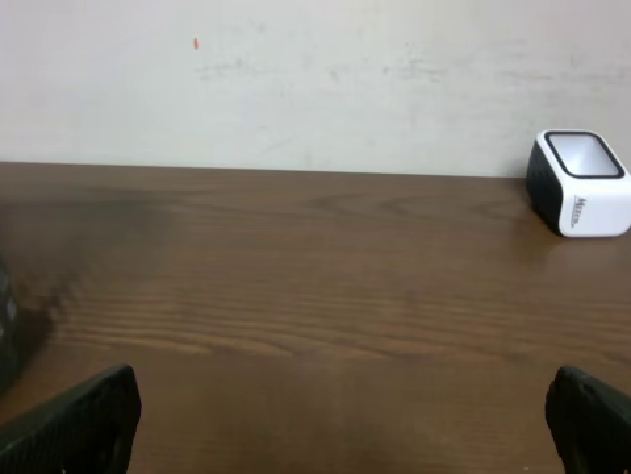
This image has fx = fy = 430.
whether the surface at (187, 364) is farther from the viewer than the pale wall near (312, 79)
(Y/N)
N
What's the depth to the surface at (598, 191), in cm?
42.7
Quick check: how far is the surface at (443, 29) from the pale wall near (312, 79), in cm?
17.0
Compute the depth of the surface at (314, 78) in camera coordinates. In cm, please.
54.3
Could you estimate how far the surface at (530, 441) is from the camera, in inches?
10.0
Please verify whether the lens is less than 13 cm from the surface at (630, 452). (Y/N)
Y
